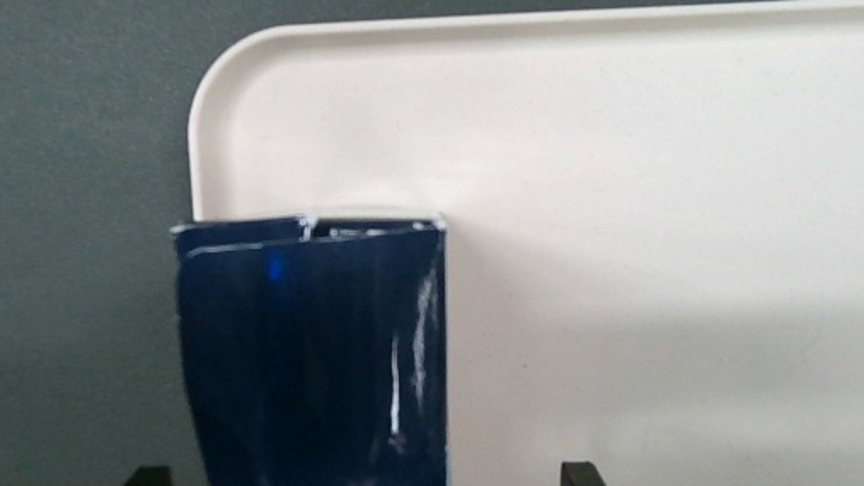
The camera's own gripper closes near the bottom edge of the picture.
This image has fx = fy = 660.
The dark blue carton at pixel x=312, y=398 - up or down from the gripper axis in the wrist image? up
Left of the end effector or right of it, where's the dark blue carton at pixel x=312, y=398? left
